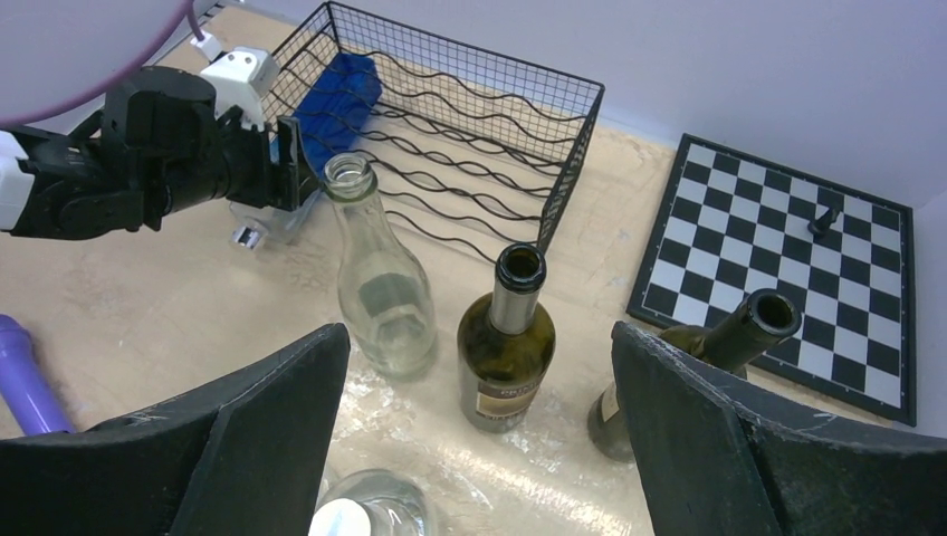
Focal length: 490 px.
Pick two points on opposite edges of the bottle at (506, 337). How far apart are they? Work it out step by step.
Real span: about 7.0 cm
Edge pixels: (458, 341), (554, 334)
Apparent span = sqrt((554 - 458)^2 + (341 - 334)^2) = 96 px
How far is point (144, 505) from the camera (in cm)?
6.1
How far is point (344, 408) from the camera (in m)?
0.514
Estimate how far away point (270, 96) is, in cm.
73.2
